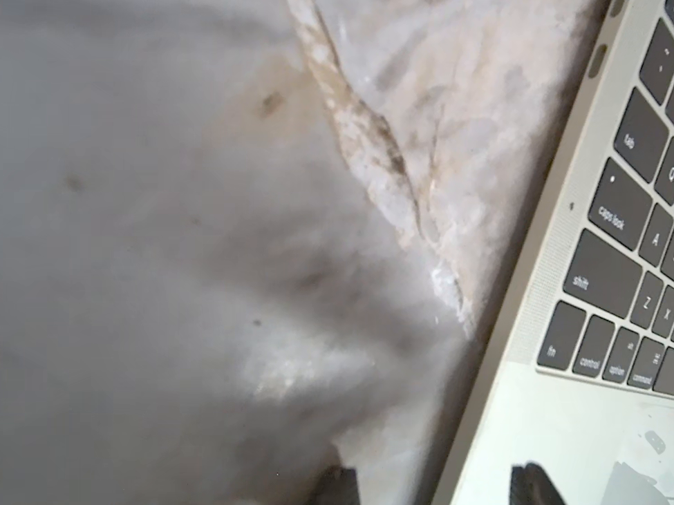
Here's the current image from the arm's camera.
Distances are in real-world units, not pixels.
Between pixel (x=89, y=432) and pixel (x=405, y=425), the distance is 5.9 centimetres.
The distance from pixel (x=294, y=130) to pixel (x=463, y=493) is 8.7 centimetres.
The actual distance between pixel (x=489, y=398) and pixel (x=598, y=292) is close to 4.5 centimetres.
